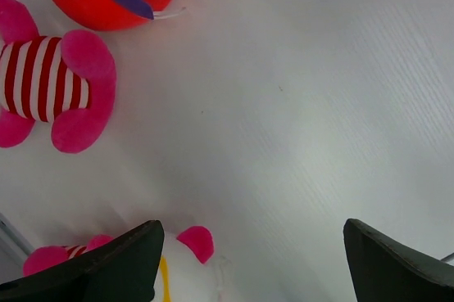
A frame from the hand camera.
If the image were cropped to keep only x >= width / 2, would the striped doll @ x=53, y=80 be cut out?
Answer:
yes
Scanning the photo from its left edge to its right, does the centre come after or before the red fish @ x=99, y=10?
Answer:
after
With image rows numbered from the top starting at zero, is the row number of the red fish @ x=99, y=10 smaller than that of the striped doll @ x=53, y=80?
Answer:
yes
